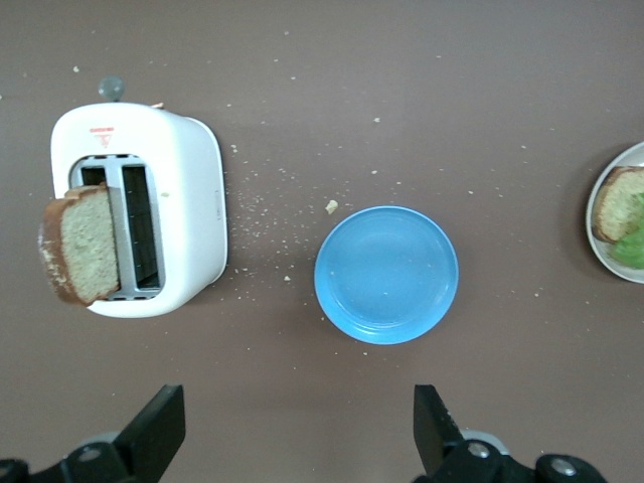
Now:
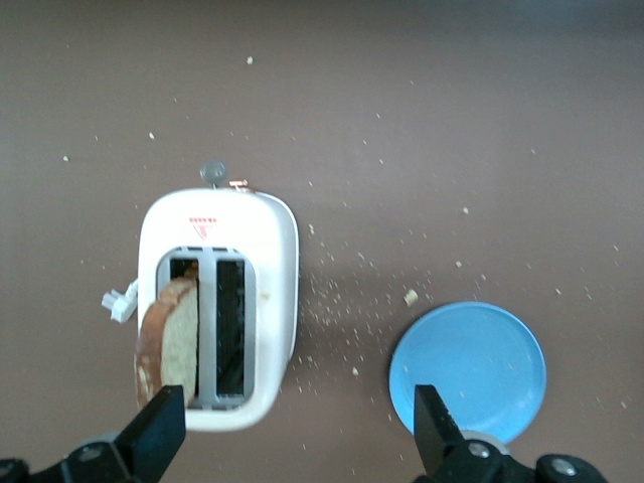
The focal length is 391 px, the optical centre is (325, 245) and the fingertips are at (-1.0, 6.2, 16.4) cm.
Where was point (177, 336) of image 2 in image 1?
[83, 228]
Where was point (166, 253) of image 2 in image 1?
[75, 162]
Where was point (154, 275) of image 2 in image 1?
[67, 183]
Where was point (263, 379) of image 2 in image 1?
[173, 270]
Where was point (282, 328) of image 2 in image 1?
[189, 225]
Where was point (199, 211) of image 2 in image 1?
[99, 122]
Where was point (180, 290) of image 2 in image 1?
[83, 189]
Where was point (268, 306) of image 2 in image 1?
[169, 204]
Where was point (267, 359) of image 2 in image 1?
[175, 252]
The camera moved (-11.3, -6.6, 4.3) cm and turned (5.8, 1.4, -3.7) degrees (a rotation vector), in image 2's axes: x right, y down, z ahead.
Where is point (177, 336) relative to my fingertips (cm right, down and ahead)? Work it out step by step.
Same point in image 1: (83, 228)
Lens distortion: small
With the camera's turn undone = (83, 228) rotated by (-5.8, -1.4, 3.7) degrees = (70, 251)
Disparity in x = 70 - 177 = -107 px
Pixels from centre = 70 - 325 = -255 px
Depth = (focal length × move right - pixels from centre × move ahead) / disparity = (391 × (-11.3) - (-255) × 4.3) / (-107) = (-4418.3 - (-1096.5)) / (-107) = -3321.8 / (-107) = 31.0 cm
Right of the camera = (x - centre x) × depth / focal length = (177 - 325) × 31.0 / 391 = -11.7 cm
Down from the camera = (y - centre y) × depth / focal length = (336 - 245) × 31.0 / 391 = 7.2 cm
From the fingertips = (right, down, depth) - fingertips = (-11.7, 7.2, 31.0) - (-1.0, 6.2, 16.4) = (-10.7, 1.0, 14.6) cm
Between the fingers? no
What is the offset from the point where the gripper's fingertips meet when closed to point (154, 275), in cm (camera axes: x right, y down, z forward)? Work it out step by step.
Same point in image 1: (67, 183)
Lens distortion: small
With the camera's turn undone = (67, 183) rotated by (-5.8, -1.4, 3.7) degrees = (60, 206)
Disparity in x = 60 - 154 = -94 px
Pixels from centre = 60 - 325 = -265 px
Depth = (focal length × move right - pixels from centre × move ahead) / disparity = (391 × (-11.3) - (-265) × 4.3) / (-94) = (-4418.3 - (-1139.5)) / (-94) = -3278.8 / (-94) = 34.9 cm
Right of the camera ≈ -15.4 cm
Down from the camera ≈ 2.6 cm
From the fingertips = (right, down, depth) - fingertips = (-15.4, 2.6, 34.9) - (-1.0, 6.2, 16.4) = (-14.4, -3.6, 18.5) cm
Between the fingers? no
